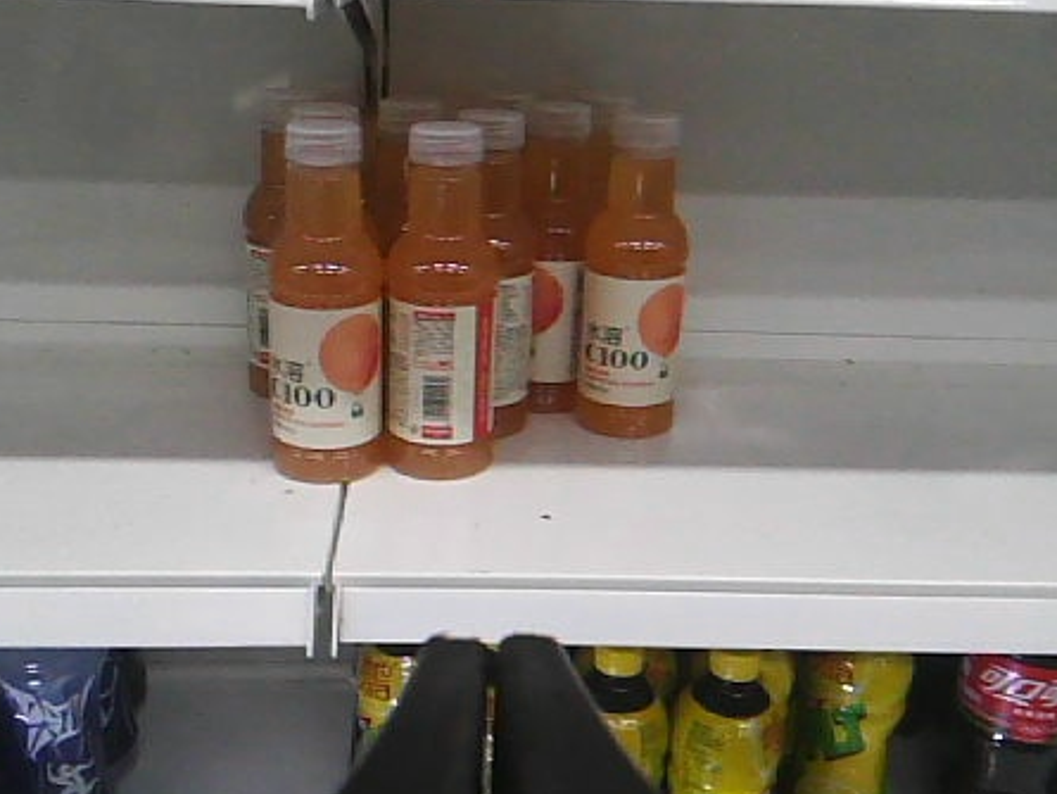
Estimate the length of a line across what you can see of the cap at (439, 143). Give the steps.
Physical span ≈ 3.7 cm
Endpoints: (409, 143), (480, 143)
Span in the image = 480 - 409 = 71 px
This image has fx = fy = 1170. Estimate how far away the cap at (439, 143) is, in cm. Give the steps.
Depth = focal length × physical span / span in the image = 1170 × 3.7 / 71 = 61.0 cm
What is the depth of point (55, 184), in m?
0.824
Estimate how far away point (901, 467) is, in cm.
71.5
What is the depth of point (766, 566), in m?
0.595
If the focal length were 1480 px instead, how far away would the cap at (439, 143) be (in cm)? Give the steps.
Depth = focal length × physical span / span in the image = 1480 × 3.7 / 71 = 77.1 cm
